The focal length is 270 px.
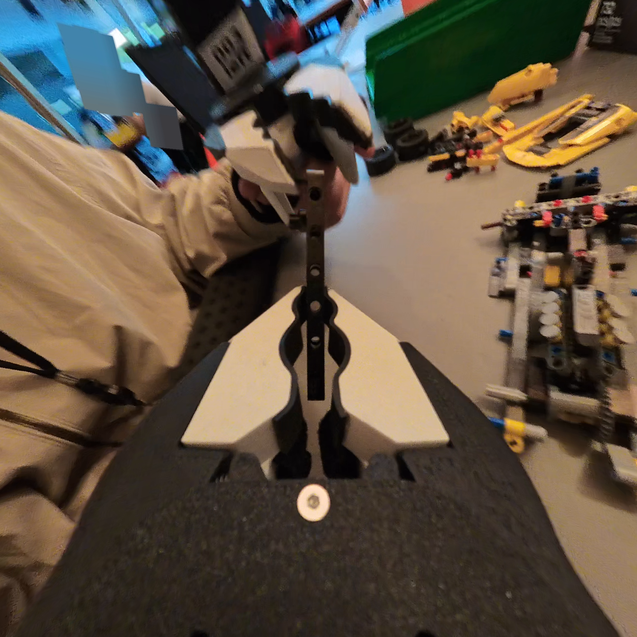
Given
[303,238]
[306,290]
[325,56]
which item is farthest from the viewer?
[303,238]

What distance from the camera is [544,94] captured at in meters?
0.353

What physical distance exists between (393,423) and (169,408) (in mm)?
59

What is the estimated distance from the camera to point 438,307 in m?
0.228

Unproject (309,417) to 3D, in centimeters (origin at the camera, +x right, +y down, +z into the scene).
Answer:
(-0.7, 7.9, 21.3)

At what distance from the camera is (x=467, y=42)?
37.1 centimetres

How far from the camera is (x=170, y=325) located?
32.7cm

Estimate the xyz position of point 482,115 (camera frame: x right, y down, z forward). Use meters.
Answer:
(0.234, -0.290, 0.382)

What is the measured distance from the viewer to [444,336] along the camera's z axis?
210mm

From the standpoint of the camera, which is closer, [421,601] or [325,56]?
[421,601]

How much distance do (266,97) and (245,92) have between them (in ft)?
0.065

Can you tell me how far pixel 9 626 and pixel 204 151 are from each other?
3778mm

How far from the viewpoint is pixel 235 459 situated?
0.198ft

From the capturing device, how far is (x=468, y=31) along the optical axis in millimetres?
362

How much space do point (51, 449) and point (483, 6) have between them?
2.240 feet

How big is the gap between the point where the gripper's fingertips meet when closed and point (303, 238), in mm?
243

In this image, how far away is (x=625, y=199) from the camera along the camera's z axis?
0.612 ft

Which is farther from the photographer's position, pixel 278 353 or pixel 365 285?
pixel 365 285

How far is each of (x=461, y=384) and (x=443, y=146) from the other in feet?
1.060

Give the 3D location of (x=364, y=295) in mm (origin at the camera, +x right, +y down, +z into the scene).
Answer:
(46, -23, 267)

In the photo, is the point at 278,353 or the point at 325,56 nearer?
the point at 278,353

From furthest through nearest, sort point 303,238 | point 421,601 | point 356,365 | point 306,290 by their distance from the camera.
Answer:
point 303,238
point 306,290
point 356,365
point 421,601

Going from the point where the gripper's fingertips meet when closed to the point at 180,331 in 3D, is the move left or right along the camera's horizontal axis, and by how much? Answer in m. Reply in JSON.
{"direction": "left", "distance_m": 0.171}

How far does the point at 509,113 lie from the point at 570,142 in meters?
0.138

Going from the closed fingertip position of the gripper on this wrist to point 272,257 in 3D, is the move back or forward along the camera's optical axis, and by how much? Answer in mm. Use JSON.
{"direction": "forward", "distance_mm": 199}

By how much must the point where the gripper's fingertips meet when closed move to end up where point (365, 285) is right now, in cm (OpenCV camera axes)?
(4.9, -1.9, 12.3)

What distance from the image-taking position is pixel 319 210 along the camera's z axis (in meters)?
0.117
